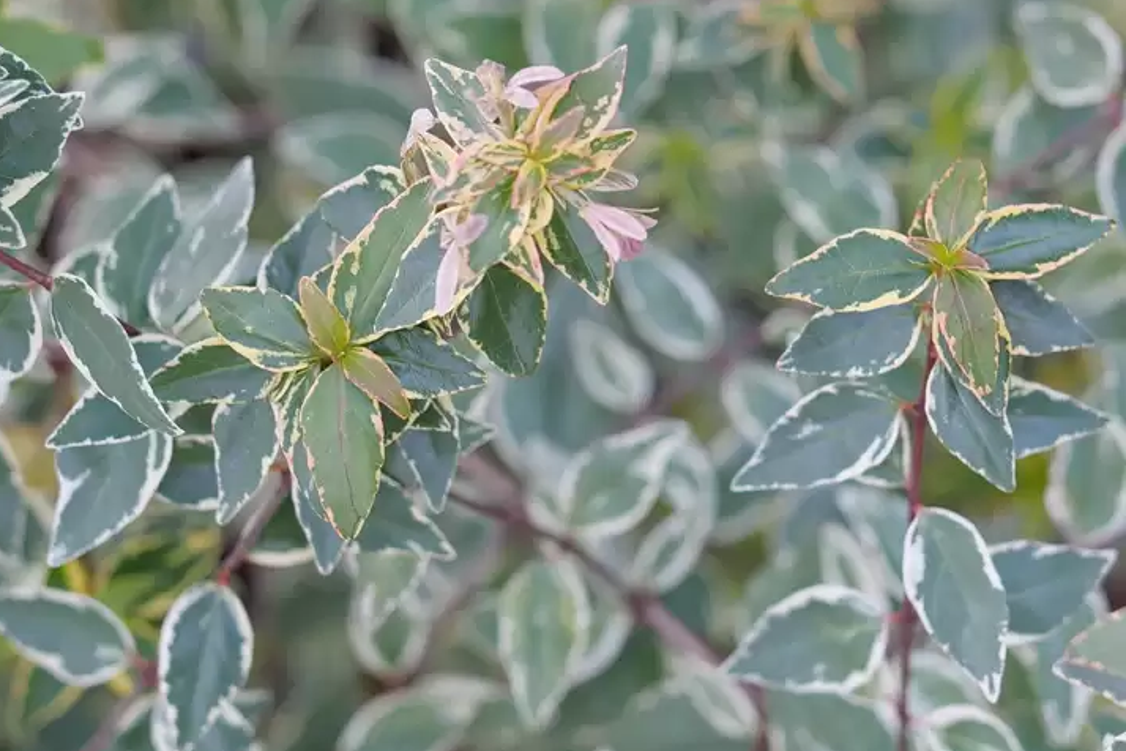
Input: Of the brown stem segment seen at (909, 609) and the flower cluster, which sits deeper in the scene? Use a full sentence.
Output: Of the brown stem segment seen at (909, 609) and the flower cluster, the more remote from the camera is the brown stem segment.
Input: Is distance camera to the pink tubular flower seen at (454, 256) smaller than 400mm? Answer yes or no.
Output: yes
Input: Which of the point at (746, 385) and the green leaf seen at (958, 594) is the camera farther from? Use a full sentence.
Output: Out of the point at (746, 385) and the green leaf seen at (958, 594), the one further from the camera is the point at (746, 385).
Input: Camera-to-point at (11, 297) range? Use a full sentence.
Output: Looking through the camera, the point at (11, 297) is about 328mm away.
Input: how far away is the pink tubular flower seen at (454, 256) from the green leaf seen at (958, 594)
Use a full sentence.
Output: The Euclidean distance from the green leaf seen at (958, 594) to the pink tubular flower seen at (454, 256) measures 100mm.
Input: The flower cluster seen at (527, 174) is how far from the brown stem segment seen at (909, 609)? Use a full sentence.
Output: Between the brown stem segment seen at (909, 609) and the flower cluster seen at (527, 174), the distance is 114mm.
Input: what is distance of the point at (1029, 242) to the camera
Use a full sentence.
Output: Relative to the camera, the point at (1029, 242) sits at a depth of 304mm.
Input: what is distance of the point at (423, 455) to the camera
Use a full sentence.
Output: Relative to the camera, the point at (423, 455) sits at a depth of 314mm.
